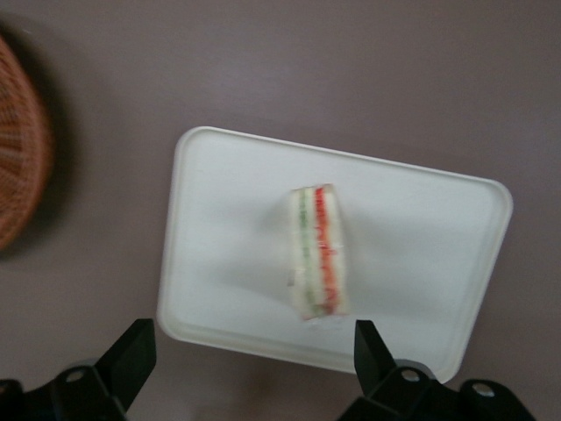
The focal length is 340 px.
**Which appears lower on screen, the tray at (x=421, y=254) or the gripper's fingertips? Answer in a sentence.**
The gripper's fingertips are lower in the picture.

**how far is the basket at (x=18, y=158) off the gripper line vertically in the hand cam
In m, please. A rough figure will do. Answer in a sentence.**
The end-effector-frame vertical offset from the gripper line to the basket comes out to 0.08 m up.

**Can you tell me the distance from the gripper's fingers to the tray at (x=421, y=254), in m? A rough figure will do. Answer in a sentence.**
The straight-line distance between the gripper tips and the tray is 0.29 m.

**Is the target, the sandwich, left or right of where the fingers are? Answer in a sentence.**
Relative to the end effector, the sandwich falls on the right.

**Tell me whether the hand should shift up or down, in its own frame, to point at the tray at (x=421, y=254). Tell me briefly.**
You'd move down.

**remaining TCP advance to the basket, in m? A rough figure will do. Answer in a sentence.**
Ignoring sideways offset, the basket is ahead of the fingertips along the gripper's axis by 0.24 m.

